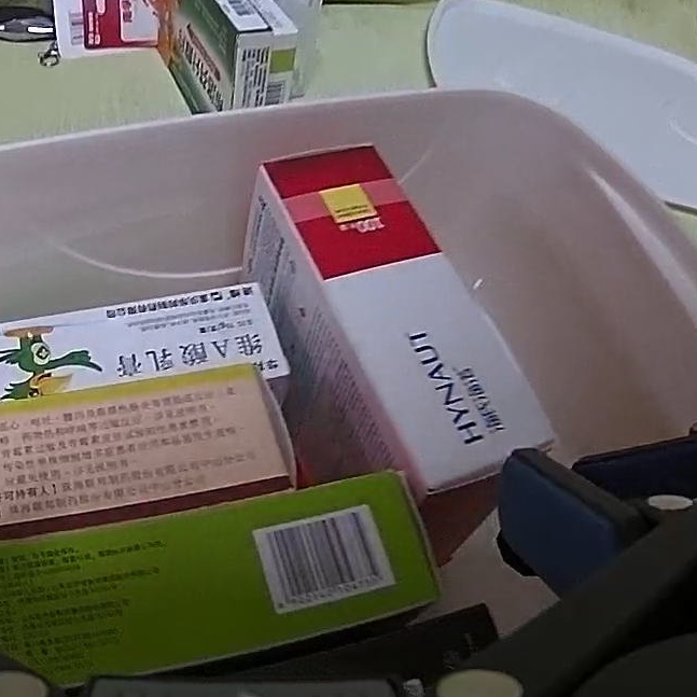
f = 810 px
Q1. The white bin lid would end up on which side, right or left, if the picture were turned through 360°?
A1. right

Q2. If the green bird is towed to the right on screen, is it being pulled toward the white bin lid?
A2. yes

Q3. After flipping this image so left swaps with right, is the pale plastic bin @ <136, 137> on the right or left?
A3. right

